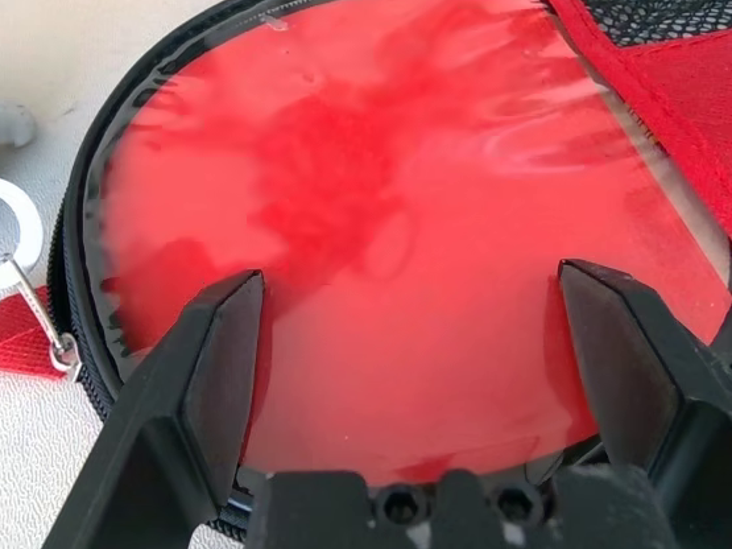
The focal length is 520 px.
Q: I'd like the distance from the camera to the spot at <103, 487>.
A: 6.7cm
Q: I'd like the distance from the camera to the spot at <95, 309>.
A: 13.2cm
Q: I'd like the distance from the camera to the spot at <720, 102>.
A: 15.4cm
